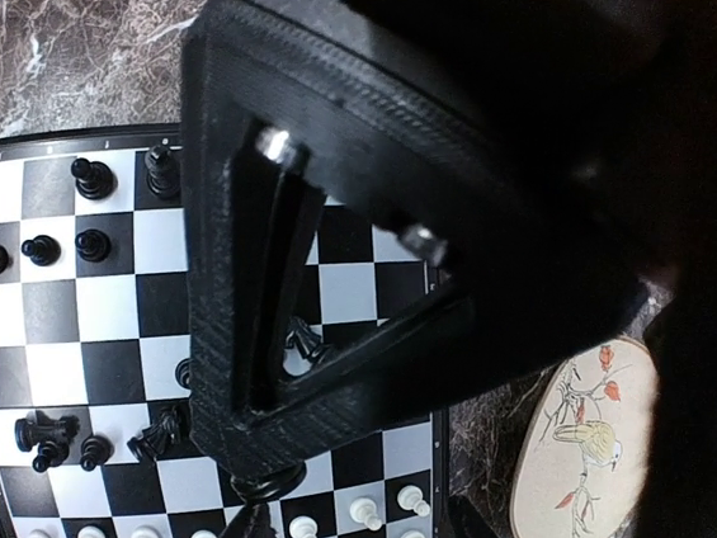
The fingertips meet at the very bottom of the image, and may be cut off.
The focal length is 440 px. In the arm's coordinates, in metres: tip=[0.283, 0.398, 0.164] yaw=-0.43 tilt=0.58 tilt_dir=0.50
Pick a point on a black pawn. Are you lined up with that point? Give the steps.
Black pawn: pixel (94, 175)
Spot straight below the gripper: (263, 399)
Gap right in the picture ≈ -0.084 m
Gap up in the picture ≈ 0.110 m
Picture right, in the arm's axes = (cos(yaw), sin(yaw)) = (cos(-0.43), sin(-0.43)) = (0.909, -0.417)
Picture up, in the arm's axes = (-sin(yaw), cos(yaw)) = (0.417, 0.909)
Move = gap right × picture right + gap up × picture up = -0.084 × (0.909, -0.417) + 0.110 × (0.417, 0.909) = (-0.030, 0.135) m
Target = tip + move = (0.283, 0.398) + (-0.030, 0.135) = (0.253, 0.533) m
Length of the move = √((-0.030)² + 0.135²) = 0.138 m
Lined up (within 0.02 m)? 0.138 ≥ 0.02, so no
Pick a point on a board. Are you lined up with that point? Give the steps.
Board: pixel (80, 339)
Spot straight below the gripper: (263, 399)
Gap right in the picture ≈ -0.093 m
Gap up in the picture ≈ 0.033 m
Picture right, in the arm's axes = (cos(yaw), sin(yaw)) = (cos(-0.43), sin(-0.43)) = (0.909, -0.417)
Picture up, in the arm's axes = (-sin(yaw), cos(yaw)) = (0.417, 0.909)
Move = gap right × picture right + gap up × picture up = -0.093 × (0.909, -0.417) + 0.033 × (0.417, 0.909) = (-0.071, 0.069) m
Target = tip + move = (0.283, 0.398) + (-0.071, 0.069) = (0.212, 0.467) m
Length of the move = √((-0.071)² + 0.069²) = 0.099 m
Lined up (within 0.02 m)? 0.099 ≥ 0.02, so no
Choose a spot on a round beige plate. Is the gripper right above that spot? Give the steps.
Round beige plate: pixel (583, 459)
Spot straight below the gripper: (263, 399)
Gap right in the picture ≈ 0.255 m
Gap up in the picture ≈ -0.083 m
Picture right, in the arm's axes = (cos(yaw), sin(yaw)) = (cos(-0.43), sin(-0.43)) = (0.909, -0.417)
Picture up, in the arm's axes = (-sin(yaw), cos(yaw)) = (0.417, 0.909)
Move = gap right × picture right + gap up × picture up = 0.255 × (0.909, -0.417) + (-0.083) × (0.417, 0.909) = (0.197, -0.182) m
Target = tip + move = (0.283, 0.398) + (0.197, -0.182) = (0.480, 0.216) m
Length of the move = √(0.197² + (-0.182)²) = 0.268 m
Lined up (within 0.02 m)? 0.268 ≥ 0.02, so no
